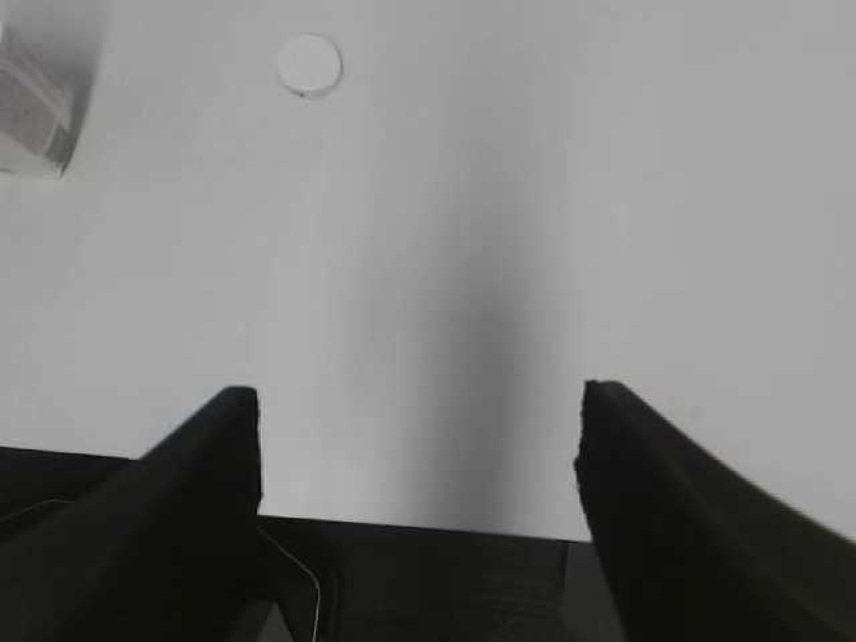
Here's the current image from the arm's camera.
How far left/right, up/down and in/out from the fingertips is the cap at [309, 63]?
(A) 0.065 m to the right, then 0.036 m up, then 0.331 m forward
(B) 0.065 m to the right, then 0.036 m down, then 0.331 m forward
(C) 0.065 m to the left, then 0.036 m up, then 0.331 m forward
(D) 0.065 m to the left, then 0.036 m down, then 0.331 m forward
(C) 0.065 m to the left, then 0.036 m up, then 0.331 m forward
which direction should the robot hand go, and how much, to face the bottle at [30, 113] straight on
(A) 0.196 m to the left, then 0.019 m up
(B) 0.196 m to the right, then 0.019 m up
(A) 0.196 m to the left, then 0.019 m up
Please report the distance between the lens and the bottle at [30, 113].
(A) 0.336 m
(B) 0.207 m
(A) 0.336 m
